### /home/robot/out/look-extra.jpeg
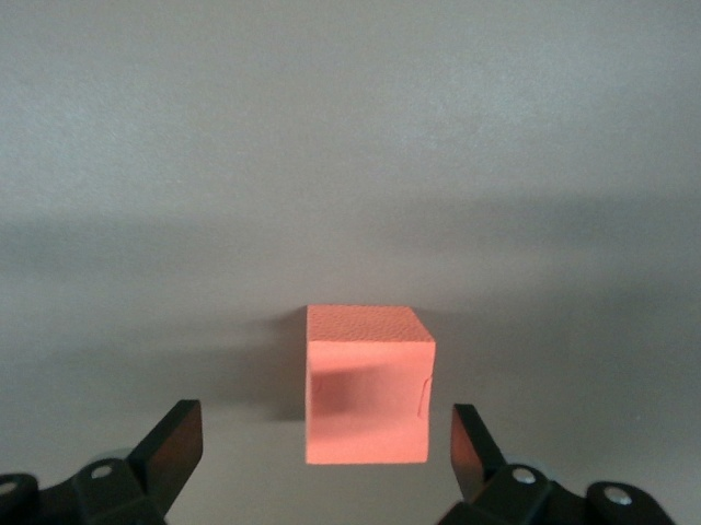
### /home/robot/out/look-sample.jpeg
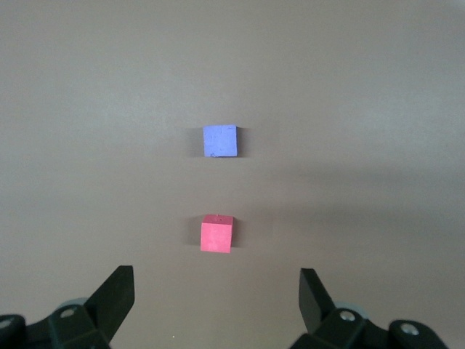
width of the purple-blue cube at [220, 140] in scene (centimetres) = 6.4
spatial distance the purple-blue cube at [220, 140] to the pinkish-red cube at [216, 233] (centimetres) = 18.2
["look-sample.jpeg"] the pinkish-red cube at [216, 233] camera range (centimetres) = 55.7
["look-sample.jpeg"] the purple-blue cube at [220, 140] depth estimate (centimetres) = 53.2
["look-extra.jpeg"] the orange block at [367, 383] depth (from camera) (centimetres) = 18.9
